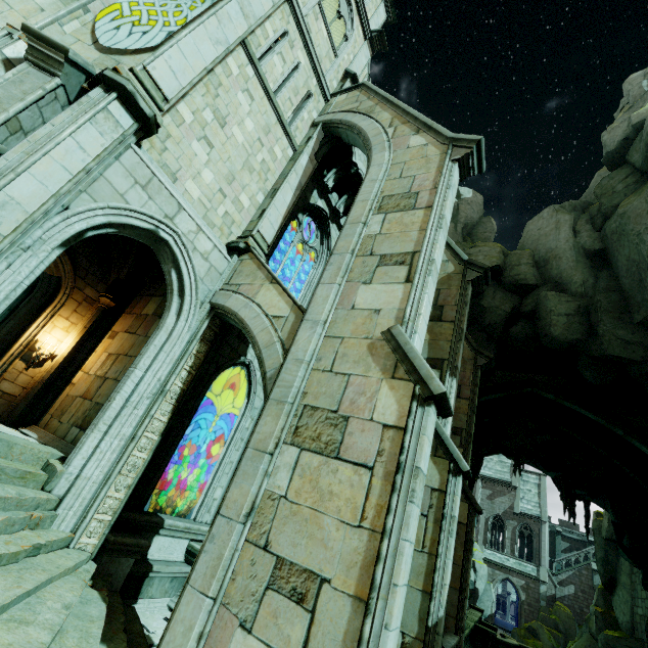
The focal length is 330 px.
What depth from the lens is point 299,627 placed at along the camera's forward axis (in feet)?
12.0

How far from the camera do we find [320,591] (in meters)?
3.79

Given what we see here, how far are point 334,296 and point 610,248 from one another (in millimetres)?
14401

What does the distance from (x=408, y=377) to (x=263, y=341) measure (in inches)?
120

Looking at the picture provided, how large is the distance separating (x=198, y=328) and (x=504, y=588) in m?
76.3

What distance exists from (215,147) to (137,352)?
6136mm

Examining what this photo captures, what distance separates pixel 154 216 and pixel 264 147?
5048 mm

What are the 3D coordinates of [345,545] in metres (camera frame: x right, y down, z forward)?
(0.26, 2.67, 3.95)

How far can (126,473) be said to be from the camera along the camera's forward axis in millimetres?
6472

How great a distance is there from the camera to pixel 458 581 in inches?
430

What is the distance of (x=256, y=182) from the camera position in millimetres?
10070

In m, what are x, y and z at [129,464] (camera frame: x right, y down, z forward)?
(-3.88, 2.80, 6.51)

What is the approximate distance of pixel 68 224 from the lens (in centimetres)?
564

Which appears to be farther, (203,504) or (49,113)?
(203,504)

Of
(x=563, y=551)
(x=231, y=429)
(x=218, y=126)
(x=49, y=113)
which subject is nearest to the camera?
(x=49, y=113)

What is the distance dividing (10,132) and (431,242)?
295 inches

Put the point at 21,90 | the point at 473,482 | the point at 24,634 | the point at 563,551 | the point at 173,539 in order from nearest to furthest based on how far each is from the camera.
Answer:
the point at 24,634 < the point at 21,90 < the point at 173,539 < the point at 473,482 < the point at 563,551

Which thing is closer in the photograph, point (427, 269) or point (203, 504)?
point (427, 269)

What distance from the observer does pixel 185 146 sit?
7948 millimetres

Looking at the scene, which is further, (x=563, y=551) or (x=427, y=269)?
(x=563, y=551)

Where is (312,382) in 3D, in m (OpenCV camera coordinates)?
(-0.20, 0.99, 5.54)

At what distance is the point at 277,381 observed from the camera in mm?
5750

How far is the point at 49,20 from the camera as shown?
625cm
